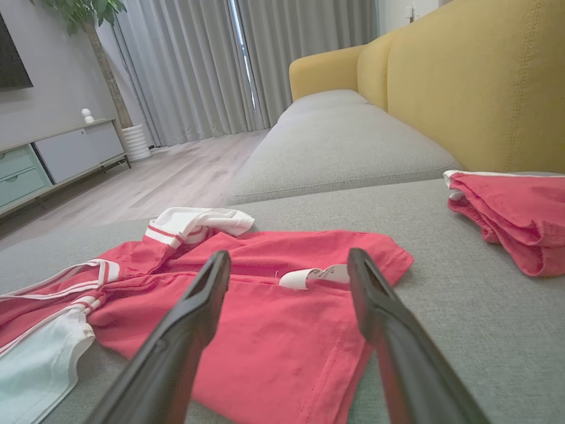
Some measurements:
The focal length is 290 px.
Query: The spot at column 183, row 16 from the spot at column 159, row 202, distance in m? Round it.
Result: 2.7 m
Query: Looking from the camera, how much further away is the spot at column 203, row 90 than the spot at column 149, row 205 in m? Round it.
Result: 1.9 m
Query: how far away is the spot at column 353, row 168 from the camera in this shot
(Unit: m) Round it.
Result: 0.6 m
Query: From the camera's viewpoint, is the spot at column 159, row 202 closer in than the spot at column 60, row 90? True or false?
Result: True
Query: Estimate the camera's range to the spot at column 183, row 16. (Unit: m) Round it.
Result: 3.4 m
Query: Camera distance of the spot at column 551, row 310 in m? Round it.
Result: 0.2 m
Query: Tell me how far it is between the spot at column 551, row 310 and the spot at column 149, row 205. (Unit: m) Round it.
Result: 1.9 m
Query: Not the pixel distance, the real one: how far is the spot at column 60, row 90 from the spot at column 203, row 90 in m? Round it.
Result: 1.5 m
